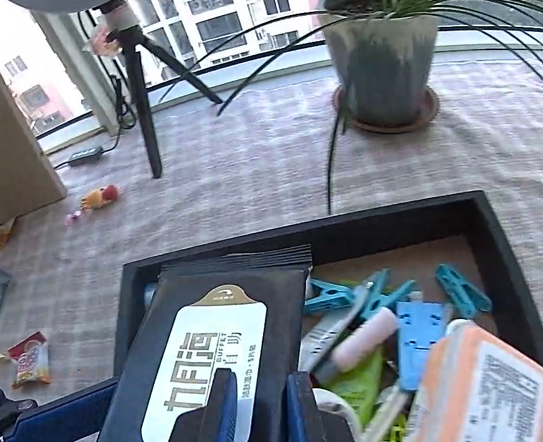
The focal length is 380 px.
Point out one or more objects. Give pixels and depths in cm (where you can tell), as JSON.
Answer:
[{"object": "potted plant", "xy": [383, 52], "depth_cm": 34.4}, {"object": "ring-light tripod", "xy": [139, 102]}, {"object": "orange packet", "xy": [476, 415], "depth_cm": 15.8}]

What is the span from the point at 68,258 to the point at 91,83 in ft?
0.841

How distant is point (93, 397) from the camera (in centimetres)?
12.4

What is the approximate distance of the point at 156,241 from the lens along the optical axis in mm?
402

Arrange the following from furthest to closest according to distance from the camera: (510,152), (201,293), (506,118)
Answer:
1. (506,118)
2. (510,152)
3. (201,293)

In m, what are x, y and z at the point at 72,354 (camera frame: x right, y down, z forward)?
(-0.204, 0.130, 0.336)

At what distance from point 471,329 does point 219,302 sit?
141 millimetres

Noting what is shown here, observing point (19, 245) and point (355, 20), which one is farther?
point (19, 245)

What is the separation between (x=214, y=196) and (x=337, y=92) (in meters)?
0.212

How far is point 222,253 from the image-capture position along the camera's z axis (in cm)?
31.9

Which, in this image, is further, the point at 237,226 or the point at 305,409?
the point at 237,226

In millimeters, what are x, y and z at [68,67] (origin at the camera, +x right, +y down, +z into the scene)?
(-280, -227, 459)

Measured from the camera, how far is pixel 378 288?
0.291 metres

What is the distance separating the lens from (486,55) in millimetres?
511

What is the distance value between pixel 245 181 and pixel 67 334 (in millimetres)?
258

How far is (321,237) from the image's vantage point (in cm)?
31.5

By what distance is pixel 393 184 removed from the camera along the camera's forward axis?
1.247 ft

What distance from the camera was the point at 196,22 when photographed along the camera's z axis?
1.712ft
